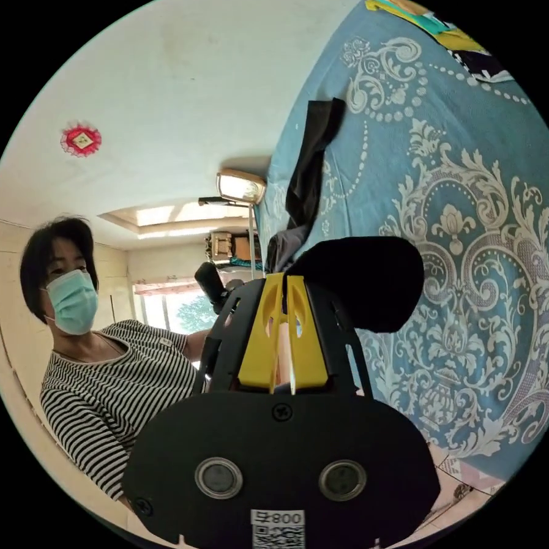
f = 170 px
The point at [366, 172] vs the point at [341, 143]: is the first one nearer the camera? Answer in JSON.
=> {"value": true}
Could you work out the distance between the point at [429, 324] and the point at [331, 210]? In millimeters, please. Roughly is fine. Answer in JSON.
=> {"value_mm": 349}
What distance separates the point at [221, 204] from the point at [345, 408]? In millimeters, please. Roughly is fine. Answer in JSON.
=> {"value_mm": 1820}
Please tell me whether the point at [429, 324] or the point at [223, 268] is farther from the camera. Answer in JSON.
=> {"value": "point at [223, 268]"}
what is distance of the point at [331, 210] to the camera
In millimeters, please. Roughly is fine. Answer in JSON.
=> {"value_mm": 419}
